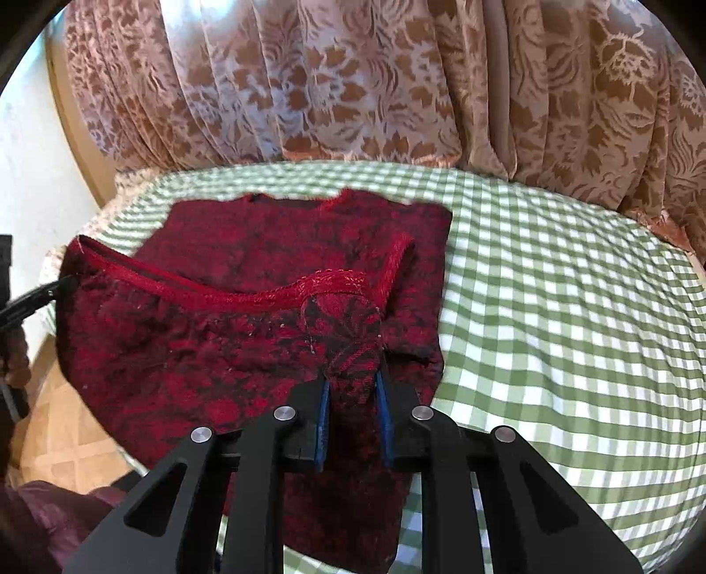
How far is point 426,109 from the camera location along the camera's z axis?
37.9 centimetres

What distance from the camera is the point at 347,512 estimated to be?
0.332 feet

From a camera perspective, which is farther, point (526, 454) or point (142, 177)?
point (142, 177)

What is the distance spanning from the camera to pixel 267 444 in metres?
0.061

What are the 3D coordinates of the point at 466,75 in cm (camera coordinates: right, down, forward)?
(17.7, -34.1, 29.5)

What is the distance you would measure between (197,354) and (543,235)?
40.7 cm

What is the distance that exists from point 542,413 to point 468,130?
1.423 feet

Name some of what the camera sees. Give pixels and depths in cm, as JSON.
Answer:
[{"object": "checked cloth", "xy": [551, 309], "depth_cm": 22.5}]

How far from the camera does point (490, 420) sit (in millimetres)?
163

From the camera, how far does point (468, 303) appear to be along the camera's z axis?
0.811 feet

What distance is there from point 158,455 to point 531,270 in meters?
0.387

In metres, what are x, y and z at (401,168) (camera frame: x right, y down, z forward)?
(0.084, -0.219, 0.436)

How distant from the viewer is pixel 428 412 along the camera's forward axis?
76mm

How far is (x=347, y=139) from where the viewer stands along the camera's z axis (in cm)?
49.6

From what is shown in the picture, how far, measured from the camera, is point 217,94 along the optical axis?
1.376 feet

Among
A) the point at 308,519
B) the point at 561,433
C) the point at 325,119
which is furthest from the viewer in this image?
the point at 325,119

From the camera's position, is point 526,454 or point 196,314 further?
point 196,314

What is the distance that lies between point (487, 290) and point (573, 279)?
0.399 ft
